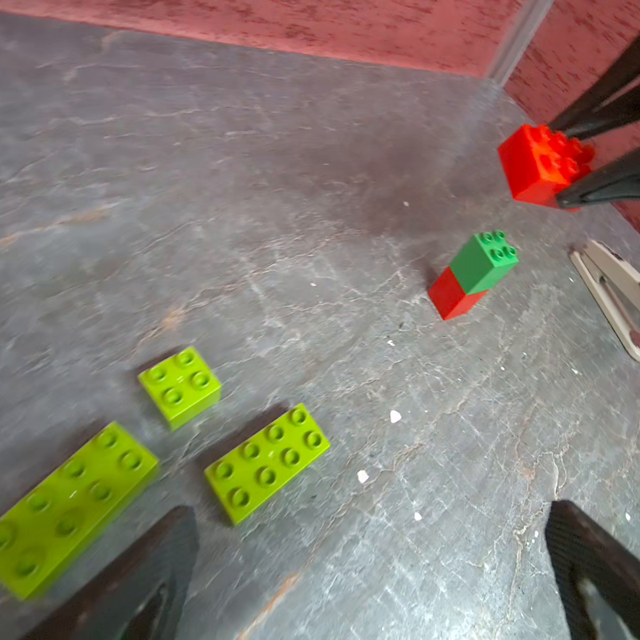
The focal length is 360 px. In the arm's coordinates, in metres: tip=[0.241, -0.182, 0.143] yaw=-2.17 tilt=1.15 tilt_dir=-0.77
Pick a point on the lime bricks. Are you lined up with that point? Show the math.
Lime bricks: pixel (266, 462)
Where the gripper would land, going straight down: (286, 565)
Error right in the image ≈ -0.021 m
Error up in the image ≈ 0.044 m
Image right, in the arm's axes = (cos(yaw), sin(yaw)) = (cos(-2.17), sin(-2.17)) = (-0.564, -0.826)
Image up, in the arm's axes = (-sin(yaw), cos(yaw)) = (0.826, -0.564)
Move = error right · image right + error up · image up = -0.021 · (-0.564, -0.826) + 0.044 · (0.826, -0.564) = (0.048, -0.007) m
New position = tip + move = (0.241, -0.182) + (0.048, -0.007) = (0.289, -0.189) m
Length of the move = √(0.048² + (-0.007)²) = 0.049 m
Lined up (within 0.02 m)? 0.049 ≥ 0.02, so no
